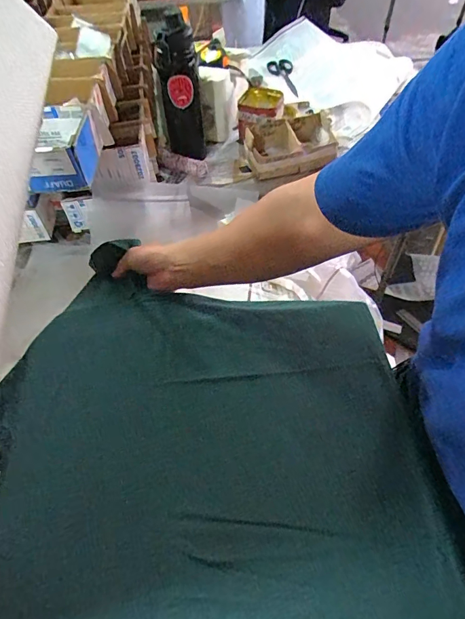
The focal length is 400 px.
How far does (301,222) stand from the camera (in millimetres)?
420

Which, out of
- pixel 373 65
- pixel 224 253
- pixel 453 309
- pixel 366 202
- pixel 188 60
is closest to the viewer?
pixel 453 309

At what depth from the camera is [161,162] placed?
2.857 feet

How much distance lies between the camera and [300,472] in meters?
0.46

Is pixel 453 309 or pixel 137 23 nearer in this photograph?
pixel 453 309

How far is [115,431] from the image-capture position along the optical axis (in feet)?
1.56

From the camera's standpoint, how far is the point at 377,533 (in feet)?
1.36

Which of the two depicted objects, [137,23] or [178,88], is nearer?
[178,88]

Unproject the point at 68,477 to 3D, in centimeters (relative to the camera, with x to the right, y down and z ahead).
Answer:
(-17.9, 18.4, 44.8)

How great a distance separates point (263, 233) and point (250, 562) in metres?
0.34

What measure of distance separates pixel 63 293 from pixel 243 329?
15.41 inches

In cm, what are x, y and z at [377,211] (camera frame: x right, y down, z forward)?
(12.4, -8.4, 34.4)

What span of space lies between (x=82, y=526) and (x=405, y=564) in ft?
1.06

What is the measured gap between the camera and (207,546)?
41.1 centimetres

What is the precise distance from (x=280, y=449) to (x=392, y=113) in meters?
0.36

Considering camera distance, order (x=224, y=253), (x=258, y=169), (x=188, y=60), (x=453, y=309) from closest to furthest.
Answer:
(x=453, y=309) → (x=224, y=253) → (x=188, y=60) → (x=258, y=169)

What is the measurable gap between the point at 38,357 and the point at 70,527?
204 mm

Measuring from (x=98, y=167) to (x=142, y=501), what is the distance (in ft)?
1.76

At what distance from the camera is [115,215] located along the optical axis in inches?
29.39

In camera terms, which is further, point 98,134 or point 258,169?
point 258,169

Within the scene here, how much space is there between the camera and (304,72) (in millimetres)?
1103

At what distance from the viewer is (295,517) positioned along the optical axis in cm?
42.7

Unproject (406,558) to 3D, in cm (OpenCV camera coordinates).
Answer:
(16.9, 24.3, 40.1)
